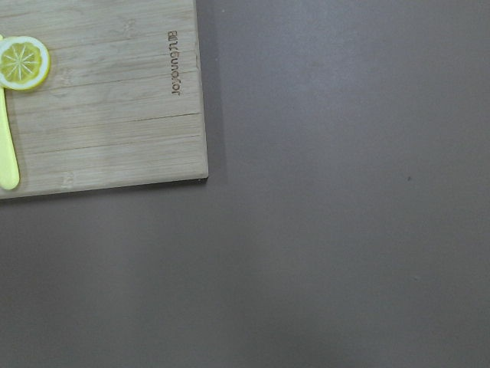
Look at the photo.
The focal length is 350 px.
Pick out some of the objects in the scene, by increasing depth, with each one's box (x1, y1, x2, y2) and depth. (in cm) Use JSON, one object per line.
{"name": "wooden cutting board", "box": [0, 0, 207, 198], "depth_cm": 36.7}
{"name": "yellow lemon slice", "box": [0, 36, 51, 90], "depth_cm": 37.2}

